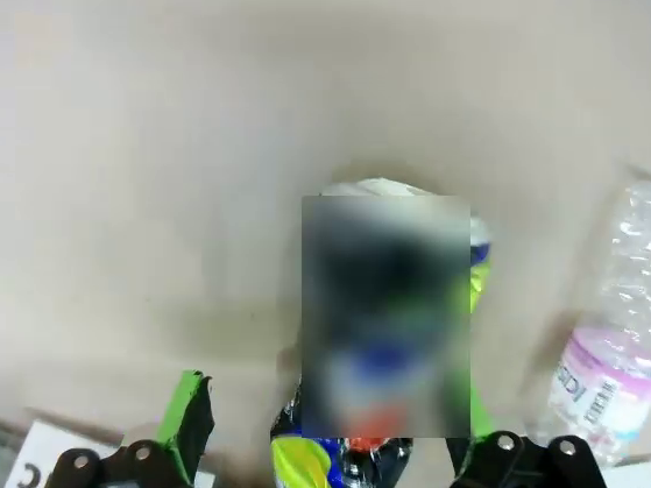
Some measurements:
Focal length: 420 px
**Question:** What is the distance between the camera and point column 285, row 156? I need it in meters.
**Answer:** It's 0.158 meters away.

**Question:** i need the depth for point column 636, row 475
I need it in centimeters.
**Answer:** Around 21.6 centimeters.

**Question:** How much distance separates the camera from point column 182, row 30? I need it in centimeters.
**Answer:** Somewhere near 14.2 centimeters.

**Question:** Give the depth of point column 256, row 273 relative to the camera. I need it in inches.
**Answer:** The depth is 6.7 inches.

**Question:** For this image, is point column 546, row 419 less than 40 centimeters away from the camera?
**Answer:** Yes

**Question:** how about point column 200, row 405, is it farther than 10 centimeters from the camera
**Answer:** Yes

